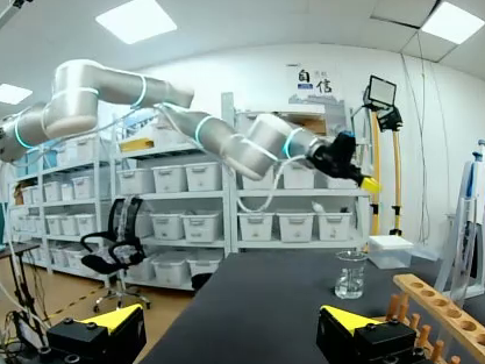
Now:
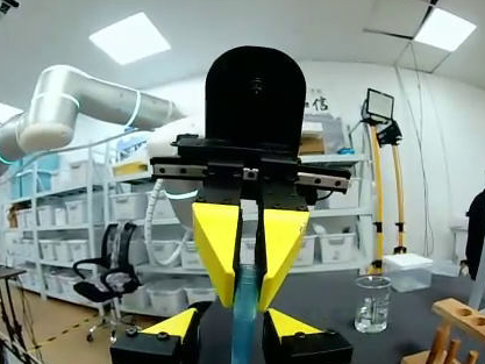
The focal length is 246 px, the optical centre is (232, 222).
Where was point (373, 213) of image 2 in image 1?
[371, 195]
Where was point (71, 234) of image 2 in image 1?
[78, 209]
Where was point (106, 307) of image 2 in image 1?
[112, 279]
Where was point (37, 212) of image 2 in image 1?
[44, 188]
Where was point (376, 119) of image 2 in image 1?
[377, 105]
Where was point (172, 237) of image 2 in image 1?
[177, 211]
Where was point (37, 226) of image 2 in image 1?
[44, 202]
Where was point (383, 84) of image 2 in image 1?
[388, 70]
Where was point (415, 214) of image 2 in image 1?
[413, 199]
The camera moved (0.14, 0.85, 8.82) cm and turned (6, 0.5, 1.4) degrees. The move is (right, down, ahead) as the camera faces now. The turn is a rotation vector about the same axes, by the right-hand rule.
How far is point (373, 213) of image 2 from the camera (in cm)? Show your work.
Match in image 1: (371, 195)
Lens distortion: too large to triangulate
Depth ≈ 167.2 cm
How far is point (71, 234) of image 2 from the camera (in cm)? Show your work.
Match in image 1: (78, 209)
Lens distortion: too large to triangulate
Depth ≈ 259.0 cm
